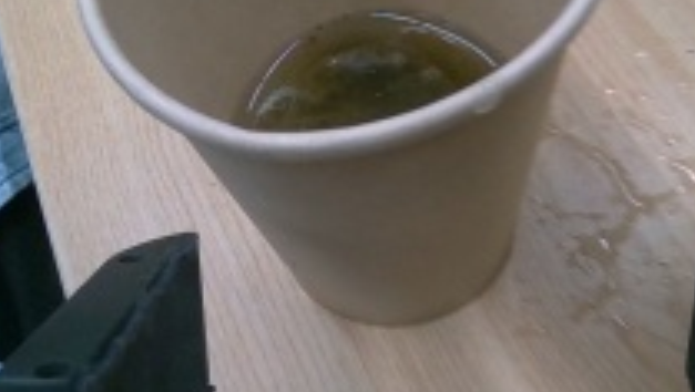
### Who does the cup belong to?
Can't tell from the photo.

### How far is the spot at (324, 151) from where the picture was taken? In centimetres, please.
Looking through the camera, the spot at (324, 151) is about 7.9 centimetres away.

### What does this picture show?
A plain cup holding a dark greenish-brown liquid stands on a light wood-grain surface with a wet spill beside it, and a black gripper finger is visible at the lower left.

